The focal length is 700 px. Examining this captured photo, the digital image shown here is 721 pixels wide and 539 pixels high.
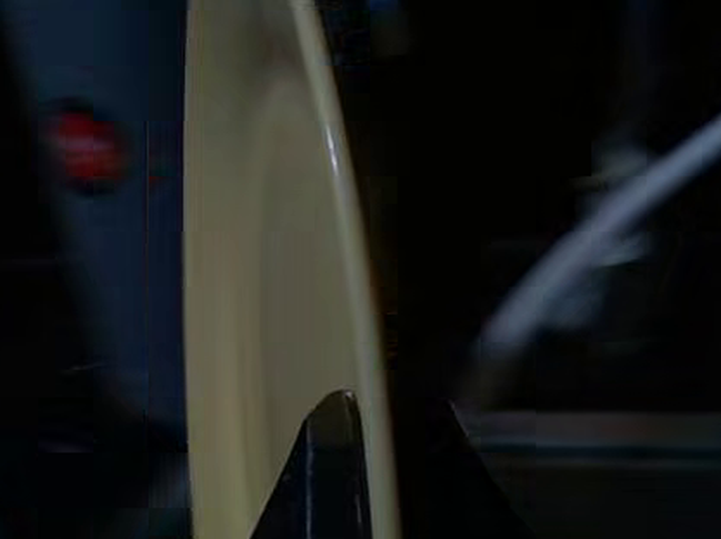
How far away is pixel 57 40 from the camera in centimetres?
30.9

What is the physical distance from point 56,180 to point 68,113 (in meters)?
0.040

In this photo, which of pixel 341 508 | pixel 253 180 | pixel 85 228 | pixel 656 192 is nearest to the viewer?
pixel 341 508

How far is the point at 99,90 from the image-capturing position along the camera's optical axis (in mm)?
311

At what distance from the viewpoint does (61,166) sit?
0.333 m

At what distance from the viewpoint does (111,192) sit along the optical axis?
1.079 ft

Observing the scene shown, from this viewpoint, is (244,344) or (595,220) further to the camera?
(595,220)

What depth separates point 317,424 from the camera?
3.28 inches

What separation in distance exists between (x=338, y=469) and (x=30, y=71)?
31.5cm

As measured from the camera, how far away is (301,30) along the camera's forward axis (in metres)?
0.072

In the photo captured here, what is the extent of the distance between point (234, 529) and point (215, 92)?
13.0cm

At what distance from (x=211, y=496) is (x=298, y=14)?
18.0cm

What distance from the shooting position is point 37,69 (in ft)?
1.052

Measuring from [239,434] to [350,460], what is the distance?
5.82 inches

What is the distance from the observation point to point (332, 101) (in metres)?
0.070

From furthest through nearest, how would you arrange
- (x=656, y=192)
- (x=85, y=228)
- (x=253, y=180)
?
(x=85, y=228), (x=656, y=192), (x=253, y=180)

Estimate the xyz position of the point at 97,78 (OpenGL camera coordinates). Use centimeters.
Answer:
(-11.9, 8.6, -30.9)

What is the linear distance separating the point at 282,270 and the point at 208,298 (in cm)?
5.2

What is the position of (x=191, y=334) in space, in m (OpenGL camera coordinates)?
(-0.056, -0.021, -0.225)

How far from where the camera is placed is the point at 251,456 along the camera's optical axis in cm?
21.1

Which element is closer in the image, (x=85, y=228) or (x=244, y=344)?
(x=244, y=344)

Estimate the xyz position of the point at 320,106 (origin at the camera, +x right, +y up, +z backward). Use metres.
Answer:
(-0.004, 0.016, -0.070)

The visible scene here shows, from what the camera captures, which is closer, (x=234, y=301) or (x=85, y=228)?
(x=234, y=301)
